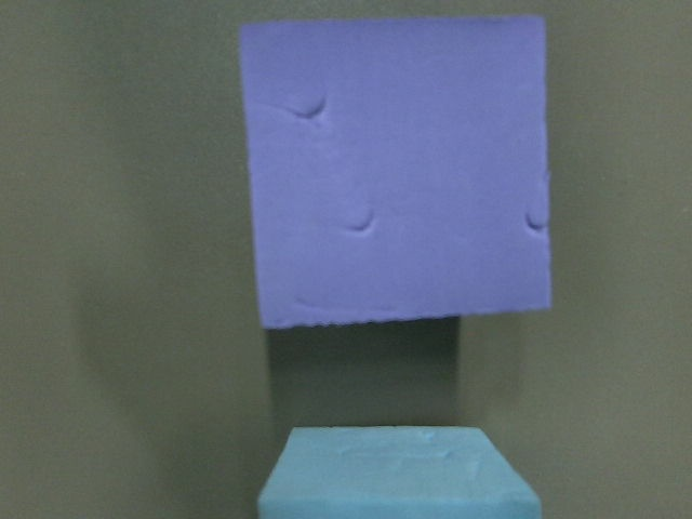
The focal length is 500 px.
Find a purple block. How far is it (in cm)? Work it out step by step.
Pixel: (397, 130)
Endpoints: (251, 175), (546, 167)
Size in the image = sqrt((546 - 251)^2 + (175 - 167)^2) = 295 px
Real size: about 6.0 cm
Depth = focal length * real size / size in the image = 500 * 6.0 / 295 = 10.2 cm
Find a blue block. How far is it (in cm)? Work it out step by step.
Pixel: (335, 473)
Endpoints: (273, 473), (516, 473)
Size in the image = 516 - 273 = 243 px
Real size: about 5.8 cm
Depth = focal length * real size / size in the image = 500 * 5.8 / 243 = 11.9 cm
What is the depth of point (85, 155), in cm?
15.3
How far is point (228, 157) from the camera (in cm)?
15.6
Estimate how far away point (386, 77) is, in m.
0.099
